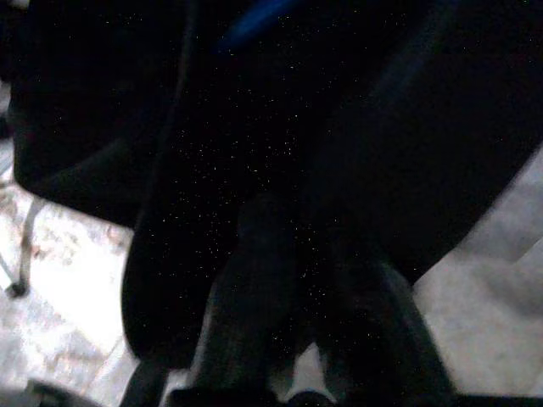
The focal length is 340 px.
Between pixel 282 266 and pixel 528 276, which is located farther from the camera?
pixel 528 276

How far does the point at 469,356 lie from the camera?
609 mm

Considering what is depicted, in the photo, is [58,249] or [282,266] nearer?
[282,266]

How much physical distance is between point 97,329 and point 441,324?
69.1 cm

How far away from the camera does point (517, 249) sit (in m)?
0.682

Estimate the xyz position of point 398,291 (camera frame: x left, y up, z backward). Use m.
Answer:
(-0.022, -0.016, -0.060)

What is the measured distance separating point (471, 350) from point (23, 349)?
2.909ft

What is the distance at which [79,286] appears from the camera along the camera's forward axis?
0.776 meters

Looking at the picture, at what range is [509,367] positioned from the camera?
59.3 cm

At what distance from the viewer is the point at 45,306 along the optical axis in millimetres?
764

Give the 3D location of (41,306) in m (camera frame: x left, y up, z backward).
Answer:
(0.512, -0.237, -0.766)

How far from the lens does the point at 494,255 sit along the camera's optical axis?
68.3 cm

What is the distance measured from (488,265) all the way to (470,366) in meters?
0.195

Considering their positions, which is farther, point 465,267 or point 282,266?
point 465,267

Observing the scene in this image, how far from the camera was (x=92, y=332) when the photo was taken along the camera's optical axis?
0.722m

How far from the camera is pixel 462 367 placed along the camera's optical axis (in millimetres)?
603

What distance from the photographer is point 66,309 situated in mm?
754

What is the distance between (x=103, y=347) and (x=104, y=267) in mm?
173

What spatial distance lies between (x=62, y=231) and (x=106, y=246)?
0.460 ft

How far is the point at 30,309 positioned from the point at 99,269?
16.8cm

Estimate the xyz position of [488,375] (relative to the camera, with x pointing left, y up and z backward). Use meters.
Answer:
(-0.376, -0.302, -0.593)
